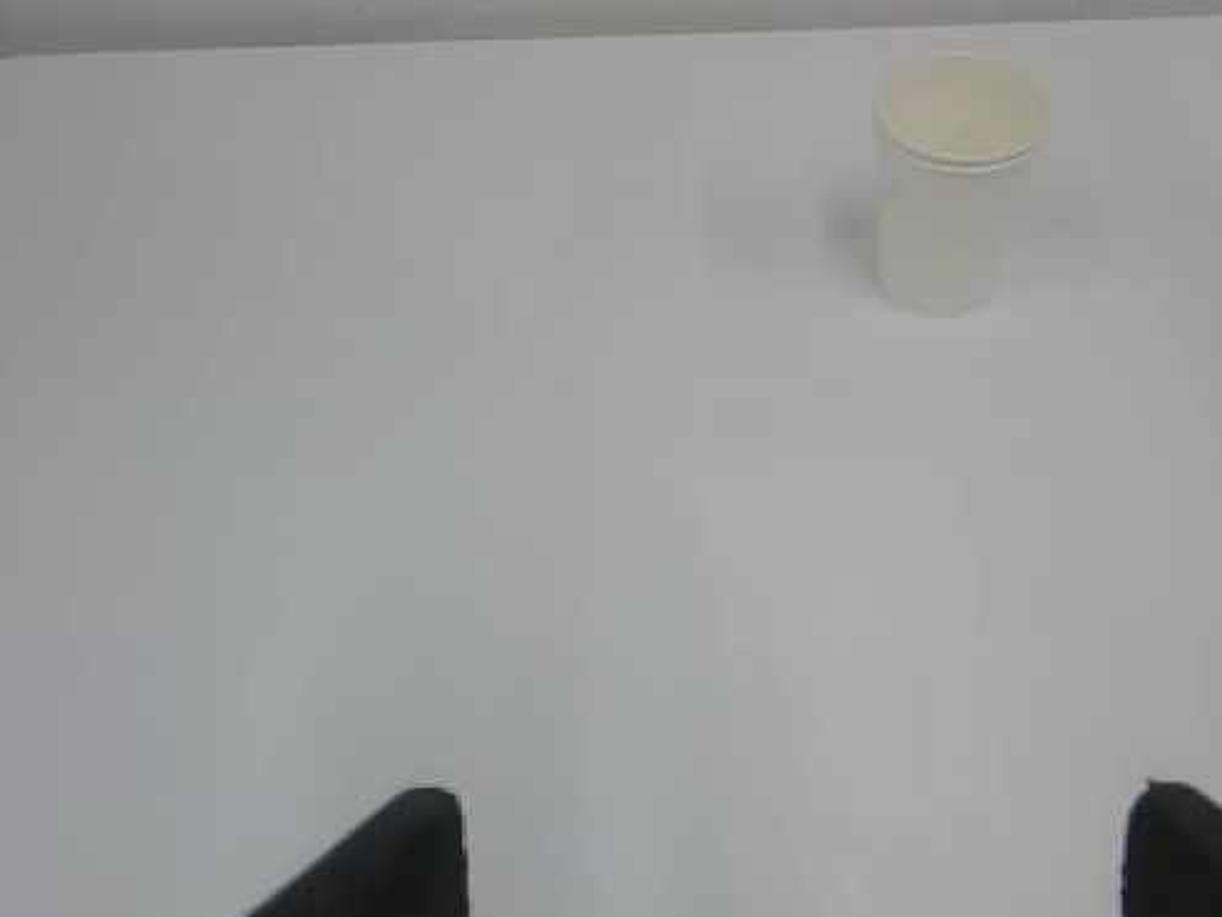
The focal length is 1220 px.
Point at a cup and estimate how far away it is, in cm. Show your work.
Location: (962, 118)
Endpoints: (961, 55), (961, 314)
Span in the image = 314 − 55 = 259 px
Physical span ≈ 10.3 cm
Depth = focal length × physical span / span in the image = 1220 × 10.3 / 259 = 48.5 cm
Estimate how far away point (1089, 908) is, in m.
0.363
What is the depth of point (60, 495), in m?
0.457
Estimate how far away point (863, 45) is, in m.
0.666
